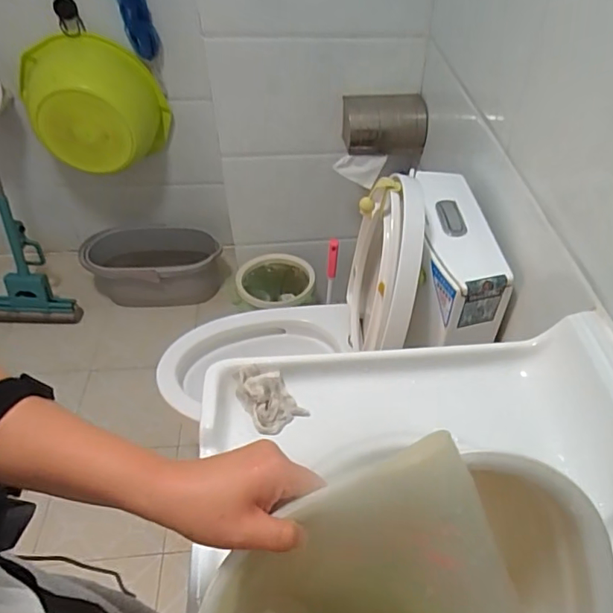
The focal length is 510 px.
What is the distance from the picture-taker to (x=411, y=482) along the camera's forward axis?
1.024 ft

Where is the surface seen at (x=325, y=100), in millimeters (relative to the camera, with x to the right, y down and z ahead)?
(61, -531, 1387)

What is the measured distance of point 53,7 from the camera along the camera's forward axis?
61.79 inches

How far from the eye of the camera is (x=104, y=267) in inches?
69.01

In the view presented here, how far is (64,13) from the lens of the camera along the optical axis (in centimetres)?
155.8

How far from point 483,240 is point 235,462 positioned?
667 mm

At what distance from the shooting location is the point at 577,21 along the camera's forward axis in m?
0.94

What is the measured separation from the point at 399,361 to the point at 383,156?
2.884ft

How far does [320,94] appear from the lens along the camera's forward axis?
1379mm

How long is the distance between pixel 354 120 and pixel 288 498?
3.873 ft

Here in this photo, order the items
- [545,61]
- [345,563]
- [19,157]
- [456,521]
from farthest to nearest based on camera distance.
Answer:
1. [19,157]
2. [545,61]
3. [345,563]
4. [456,521]

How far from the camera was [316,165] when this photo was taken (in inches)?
58.68

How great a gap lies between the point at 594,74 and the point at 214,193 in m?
1.26

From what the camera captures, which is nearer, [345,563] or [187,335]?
[345,563]

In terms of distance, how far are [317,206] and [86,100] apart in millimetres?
716

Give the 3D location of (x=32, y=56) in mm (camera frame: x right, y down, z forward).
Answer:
(-739, -679, 1575)

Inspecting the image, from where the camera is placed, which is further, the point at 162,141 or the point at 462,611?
the point at 162,141

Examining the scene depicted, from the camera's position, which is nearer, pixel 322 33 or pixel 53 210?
pixel 322 33

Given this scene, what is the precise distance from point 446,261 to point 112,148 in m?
1.16

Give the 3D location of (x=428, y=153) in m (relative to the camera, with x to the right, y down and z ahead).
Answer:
(0.330, -0.399, 1.359)

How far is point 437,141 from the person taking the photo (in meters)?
1.34

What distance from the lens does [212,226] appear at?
196.8cm

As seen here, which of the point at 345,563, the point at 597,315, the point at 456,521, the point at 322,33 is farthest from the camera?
the point at 322,33
